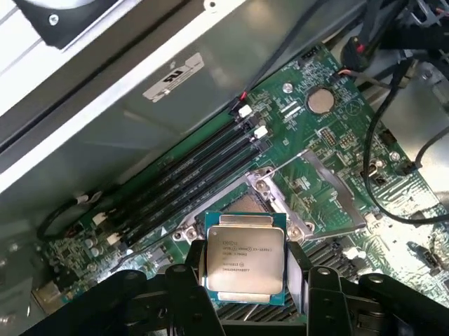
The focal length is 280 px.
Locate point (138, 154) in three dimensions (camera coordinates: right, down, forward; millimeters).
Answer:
(-63, -12, 203)

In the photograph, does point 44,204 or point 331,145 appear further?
point 331,145

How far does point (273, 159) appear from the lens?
230mm

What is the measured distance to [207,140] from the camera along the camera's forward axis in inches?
9.09

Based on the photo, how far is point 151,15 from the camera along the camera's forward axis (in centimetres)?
7.9

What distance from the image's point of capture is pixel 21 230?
179 millimetres

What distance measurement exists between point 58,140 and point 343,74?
0.195 m

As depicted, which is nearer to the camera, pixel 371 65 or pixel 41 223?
pixel 41 223

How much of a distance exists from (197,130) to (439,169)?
0.209m

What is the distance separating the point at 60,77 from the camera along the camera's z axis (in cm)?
8.2

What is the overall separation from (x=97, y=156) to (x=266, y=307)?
0.179 metres

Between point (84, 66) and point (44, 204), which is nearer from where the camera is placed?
point (84, 66)

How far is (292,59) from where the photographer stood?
8.93 inches

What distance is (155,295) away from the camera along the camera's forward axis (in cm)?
9.5

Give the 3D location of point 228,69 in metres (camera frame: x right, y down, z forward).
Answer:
(0.003, -0.059, 0.160)

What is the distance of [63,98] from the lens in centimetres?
8.4

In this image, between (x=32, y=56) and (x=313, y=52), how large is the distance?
271 mm
